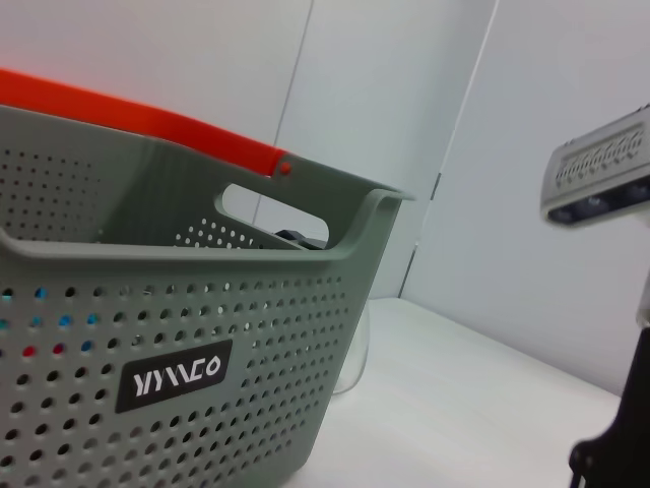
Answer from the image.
(1) Depth of the spot at pixel (92, 49) from the viewer? Measure in cm.
Solution: 46.5 cm
(2) The spot at pixel (360, 387) or the spot at pixel (31, 257), farther from camera?
Solution: the spot at pixel (360, 387)
(3) Give me the direct distance from the spot at pixel (448, 345) to the spot at pixel (503, 354). Measure in cm.
Solution: 8.8 cm
(4) Which has more distance from the camera: the spot at pixel (503, 354) or the spot at pixel (256, 336)?
Solution: the spot at pixel (503, 354)
